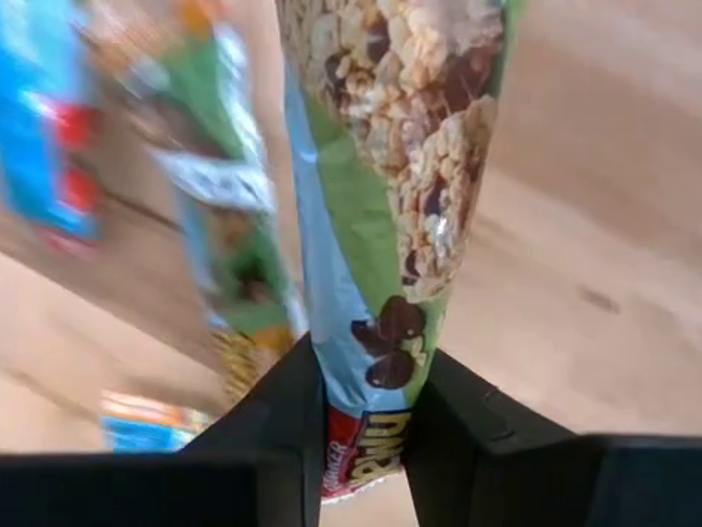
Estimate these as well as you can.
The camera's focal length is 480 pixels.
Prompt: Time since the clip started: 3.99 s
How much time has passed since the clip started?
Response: 3.99 s have passed since the clip started.

Prompt: Is it the surface at [6, 78] or the surface at [470, 429] that's closer to the camera?
Response: The surface at [470, 429].

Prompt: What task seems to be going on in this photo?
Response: Picking up packaged snacks

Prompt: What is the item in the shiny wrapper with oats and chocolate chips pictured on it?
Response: It is a wrapped chewy granola bar.

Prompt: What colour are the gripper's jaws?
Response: Black

Prompt: camera to the granola bar at pixel [385, 173] distance pls
Response: 59 mm.

